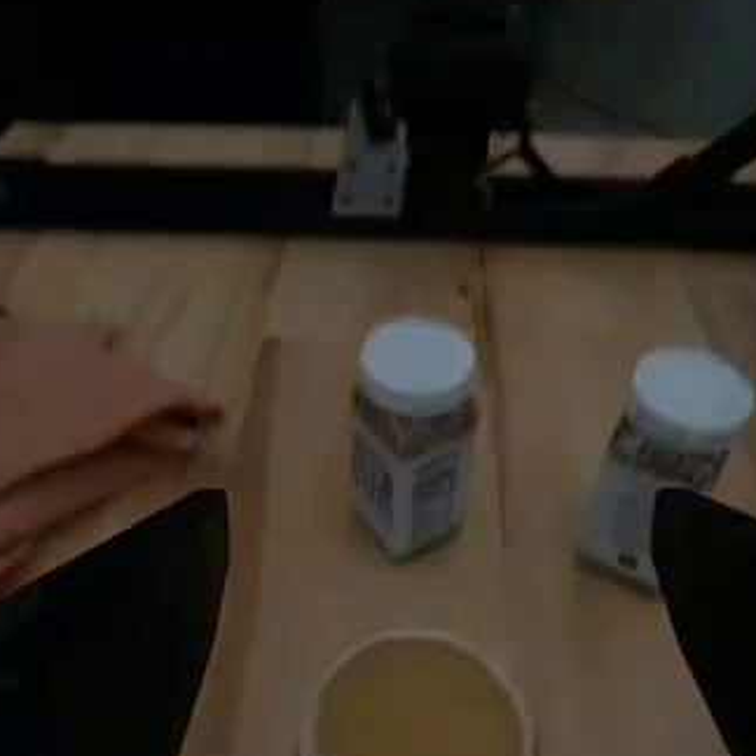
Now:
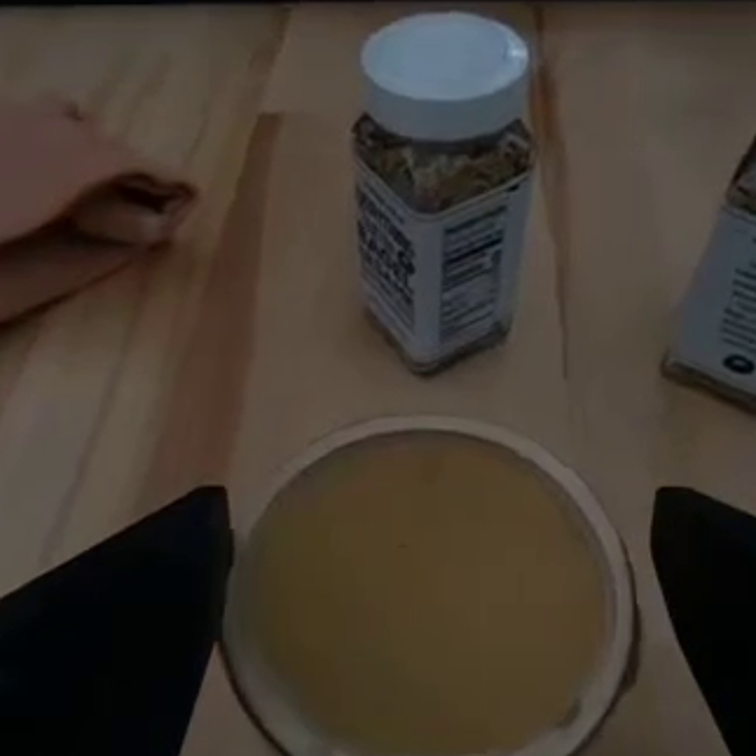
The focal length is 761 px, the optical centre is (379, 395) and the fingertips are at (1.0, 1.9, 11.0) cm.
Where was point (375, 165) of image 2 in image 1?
[368, 421]
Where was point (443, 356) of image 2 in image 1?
[413, 549]
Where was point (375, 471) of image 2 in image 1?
[383, 669]
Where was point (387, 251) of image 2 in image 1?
[373, 478]
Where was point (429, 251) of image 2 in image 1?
[405, 483]
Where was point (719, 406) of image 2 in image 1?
[616, 588]
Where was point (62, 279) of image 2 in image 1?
[115, 482]
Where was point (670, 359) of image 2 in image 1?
[581, 552]
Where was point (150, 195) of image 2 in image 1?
[189, 416]
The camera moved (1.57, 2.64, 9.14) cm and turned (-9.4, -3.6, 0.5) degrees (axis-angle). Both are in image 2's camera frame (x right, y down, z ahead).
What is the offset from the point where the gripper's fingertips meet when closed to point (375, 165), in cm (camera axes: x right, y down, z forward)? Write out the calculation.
In image 1: (368, 421)
Lens distortion: small
With the camera's turn undone = (368, 421) rotated by (9.4, 3.6, -0.5) degrees = (416, 295)
Shift in y = 295 - 165 = 130 px
Pixels from centre = 295 - 395 = -100 px
Depth = (focal length * move down - pixels from centre * move ahead) / shift = (761 * 2.64 - (-100) * 9.14) / 130 = (2009.04 - (-914)) / 130 = 2923.04 / 130 = 22.5 cm
Right of the camera = (x - centre x) * depth / focal length = (375 - 379) * 22.5 / 761 = -0.1 cm
Down from the camera = (y - centre y) * depth / focal length = (165 - 395) * 22.5 / 761 = -6.8 cm
Offset = (right, down, depth) - fingertips = (-0.1, -6.8, 22.5) - (1.0, 1.9, 11.0) = (-1.1, -8.7, 11.5) cm
If I closed now, would that point be between the fingertips? no
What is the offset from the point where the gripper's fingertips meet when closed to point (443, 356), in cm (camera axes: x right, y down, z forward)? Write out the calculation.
In image 1: (413, 549)
Lens distortion: small
With the camera's turn undone = (413, 549) rotated by (9.4, 3.6, -0.5) degrees = (461, 422)
Shift in y = 422 - 356 = 66 px
Pixels from centre = 422 - 395 = 27 px
Depth = (focal length * move down - pixels from centre * move ahead) / shift = (761 * 2.64 - 27 * 9.14) / 66 = (2009.04 - 246.78) / 66 = 1762.26 / 66 = 26.7 cm
Right of the camera = (x - centre x) * depth / focal length = (443 - 379) * 26.7 / 761 = 2.2 cm
Down from the camera = (y - centre y) * depth / focal length = (356 - 395) * 26.7 / 761 = -1.4 cm
Offset = (right, down, depth) - fingertips = (2.2, -1.4, 26.7) - (1.0, 1.9, 11.0) = (1.2, -3.3, 15.7) cm
If I closed now, would that point be between the fingertips? no
